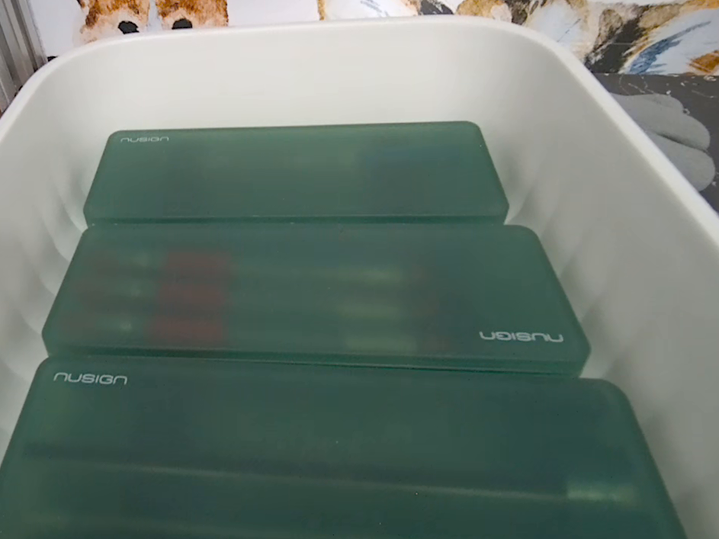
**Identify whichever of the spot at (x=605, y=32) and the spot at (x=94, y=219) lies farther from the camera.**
the spot at (x=605, y=32)

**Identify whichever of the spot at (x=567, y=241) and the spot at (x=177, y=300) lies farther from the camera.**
the spot at (x=567, y=241)

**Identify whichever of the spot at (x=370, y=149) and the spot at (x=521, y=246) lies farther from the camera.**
the spot at (x=370, y=149)

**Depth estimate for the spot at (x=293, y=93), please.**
27.4 cm

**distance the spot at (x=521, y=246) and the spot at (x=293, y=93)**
13.3 cm

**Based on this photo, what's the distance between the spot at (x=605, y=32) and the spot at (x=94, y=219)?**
38.4 cm

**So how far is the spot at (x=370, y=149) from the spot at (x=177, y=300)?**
12.8 cm

